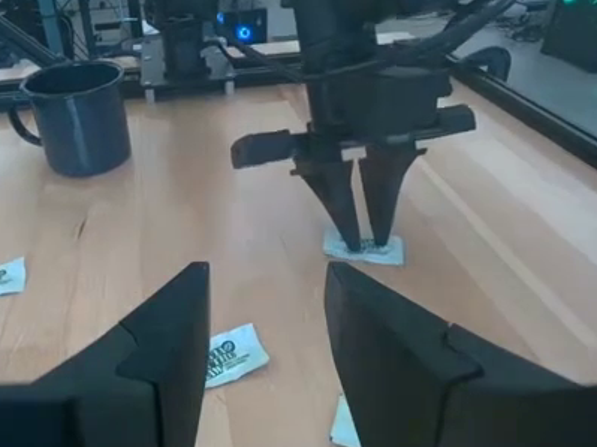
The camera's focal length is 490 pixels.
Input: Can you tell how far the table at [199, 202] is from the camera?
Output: Around 17.3 in.
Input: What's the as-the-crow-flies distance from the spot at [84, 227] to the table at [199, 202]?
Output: Around 4.1 in.
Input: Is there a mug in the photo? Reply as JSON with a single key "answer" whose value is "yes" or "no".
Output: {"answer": "yes"}
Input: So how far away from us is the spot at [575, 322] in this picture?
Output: Around 13.3 in.
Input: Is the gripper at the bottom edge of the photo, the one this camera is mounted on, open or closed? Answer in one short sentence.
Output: The gripper is open.
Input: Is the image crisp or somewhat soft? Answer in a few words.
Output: Somewhat soft
